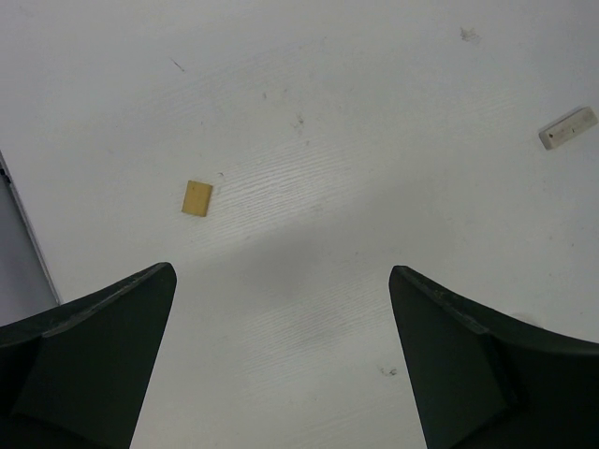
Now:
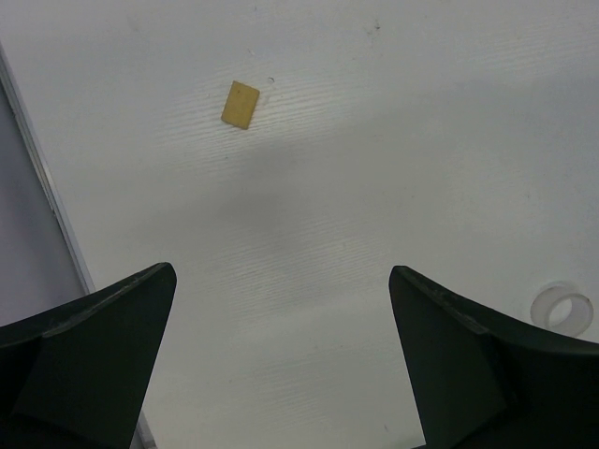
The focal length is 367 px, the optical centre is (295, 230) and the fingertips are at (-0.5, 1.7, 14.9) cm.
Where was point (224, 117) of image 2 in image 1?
[184, 210]
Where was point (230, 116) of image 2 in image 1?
[189, 208]
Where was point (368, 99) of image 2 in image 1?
[303, 178]
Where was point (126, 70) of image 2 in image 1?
[105, 183]
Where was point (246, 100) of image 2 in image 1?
[200, 194]
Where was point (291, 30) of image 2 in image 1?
[231, 134]
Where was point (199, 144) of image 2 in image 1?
[168, 233]
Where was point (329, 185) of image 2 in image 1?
[282, 253]
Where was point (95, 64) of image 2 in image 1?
[81, 181]
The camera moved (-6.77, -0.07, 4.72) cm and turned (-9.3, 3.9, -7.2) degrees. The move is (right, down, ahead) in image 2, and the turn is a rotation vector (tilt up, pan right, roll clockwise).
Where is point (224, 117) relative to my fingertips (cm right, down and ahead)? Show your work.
In image 1: (184, 210)
Lens distortion: small
With the camera's turn undone = (184, 210) rotated by (9.3, -3.9, 7.2) degrees = (160, 132)
Parallax in x = 160 − 224 = -64 px
Pixels from centre = 160 − 295 = -135 px
Depth = (focal length × move right − pixels from centre × move ahead) / parallax = (367 × (-6.77) − (-135) × 4.72) / (-64) = (-2484.59 − (-637.2)) / (-64) = -1847.39 / (-64) = 28.9 cm
Right of the camera = (x − centre x) × depth / focal length = (224 − 295) × 28.9 / 367 = -5.6 cm
Down from the camera = (y − centre y) × depth / focal length = (117 − 230) × 28.9 / 367 = -8.9 cm
Offset = (right, down, depth) − fingertips = (-5.6, -8.9, 28.9) − (-0.5, 1.7, 14.9) = (-5.1, -10.6, 14.0) cm
Is that point where the fingertips would close? no
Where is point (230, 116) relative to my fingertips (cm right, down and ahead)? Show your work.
In image 1: (189, 208)
Lens distortion: small
With the camera's turn undone = (189, 208) rotated by (9.3, -3.9, 7.2) degrees = (166, 130)
Parallax in x = 166 − 230 = -64 px
Pixels from centre = 166 − 295 = -129 px
Depth = (focal length × move right − pixels from centre × move ahead) / parallax = (367 × (-6.77) − (-129) × 4.72) / (-64) = (-2484.59 − (-608.88)) / (-64) = -1875.71 / (-64) = 29.3 cm
Right of the camera = (x − centre x) × depth / focal length = (230 − 295) × 29.3 / 367 = -5.2 cm
Down from the camera = (y − centre y) × depth / focal length = (116 − 230) × 29.3 / 367 = -9.1 cm
Offset = (right, down, depth) − fingertips = (-5.2, -9.1, 29.3) − (-0.5, 1.7, 14.9) = (-4.7, -10.8, 14.4) cm
Is that point where the fingertips would close? no
